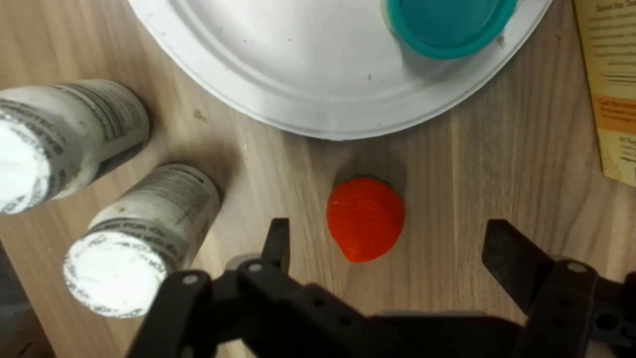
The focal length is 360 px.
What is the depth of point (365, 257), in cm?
19.0
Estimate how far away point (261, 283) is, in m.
0.106
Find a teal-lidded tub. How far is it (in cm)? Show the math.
Position in the image: (449, 25)
Endpoints: (392, 30), (503, 30)
Apparent size = 503 − 392 = 111 px
Actual size ≈ 4.3 cm
Distance from the camera = focal length × actual size ÷ apparent size = 360 × 4.3 ÷ 111 = 13.9 cm
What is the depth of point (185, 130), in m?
0.207
